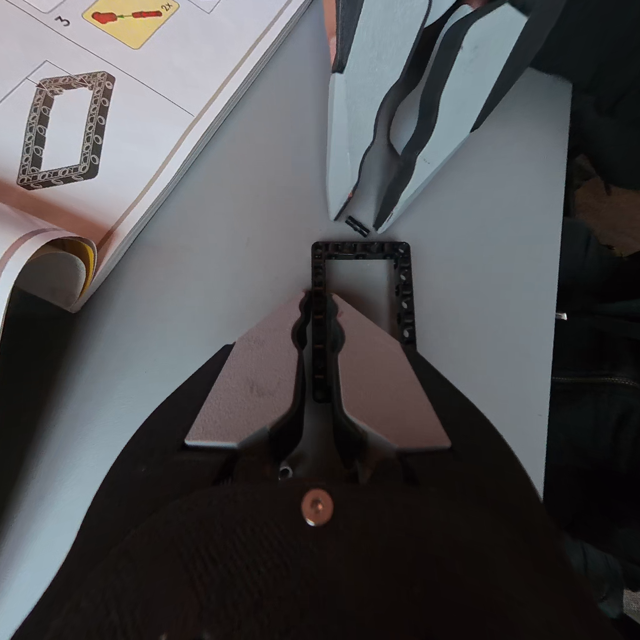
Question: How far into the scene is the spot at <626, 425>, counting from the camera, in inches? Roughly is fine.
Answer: 9 inches.

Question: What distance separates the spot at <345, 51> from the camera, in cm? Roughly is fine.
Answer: 11 centimetres.

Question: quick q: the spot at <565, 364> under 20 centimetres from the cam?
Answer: No.

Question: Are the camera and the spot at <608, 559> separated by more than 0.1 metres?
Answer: Yes.

